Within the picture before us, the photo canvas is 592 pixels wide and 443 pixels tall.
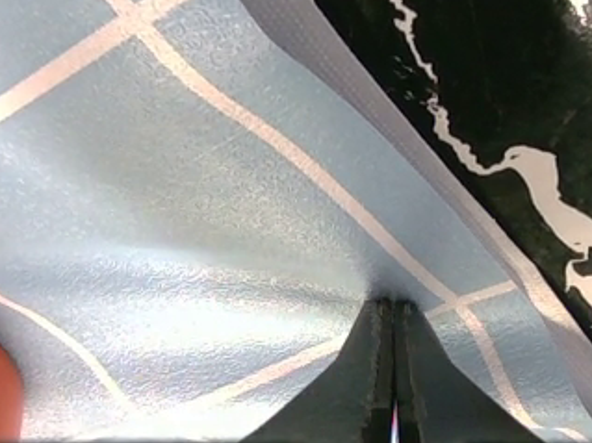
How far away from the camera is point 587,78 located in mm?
107

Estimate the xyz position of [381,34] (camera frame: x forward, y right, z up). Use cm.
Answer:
(10.9, 1.3, 2.8)

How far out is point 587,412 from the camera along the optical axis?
160 mm

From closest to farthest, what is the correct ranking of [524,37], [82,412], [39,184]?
[524,37], [39,184], [82,412]

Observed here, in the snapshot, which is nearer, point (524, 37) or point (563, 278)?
point (524, 37)

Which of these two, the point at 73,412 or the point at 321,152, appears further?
the point at 73,412

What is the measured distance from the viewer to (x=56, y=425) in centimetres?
19.2

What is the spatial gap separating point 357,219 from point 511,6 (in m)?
0.047

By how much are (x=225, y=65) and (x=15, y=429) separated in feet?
0.358

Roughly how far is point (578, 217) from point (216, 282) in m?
0.071

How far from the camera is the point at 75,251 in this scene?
0.147 meters

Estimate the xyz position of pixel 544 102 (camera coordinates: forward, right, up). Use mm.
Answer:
(111, 39, 19)

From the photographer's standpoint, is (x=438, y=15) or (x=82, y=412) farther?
(x=82, y=412)

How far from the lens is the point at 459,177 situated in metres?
0.123

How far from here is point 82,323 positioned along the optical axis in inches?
6.43

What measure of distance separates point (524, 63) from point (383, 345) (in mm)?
50

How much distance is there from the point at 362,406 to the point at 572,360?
0.077 meters

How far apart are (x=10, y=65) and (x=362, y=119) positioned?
0.055 m

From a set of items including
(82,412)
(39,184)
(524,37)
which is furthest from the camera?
(82,412)

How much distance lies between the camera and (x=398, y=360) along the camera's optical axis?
0.362ft

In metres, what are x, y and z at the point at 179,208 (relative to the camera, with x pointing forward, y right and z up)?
(0.135, -0.021, 0.002)

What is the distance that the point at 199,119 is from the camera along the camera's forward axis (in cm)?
12.2

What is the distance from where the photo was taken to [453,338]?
0.149 meters
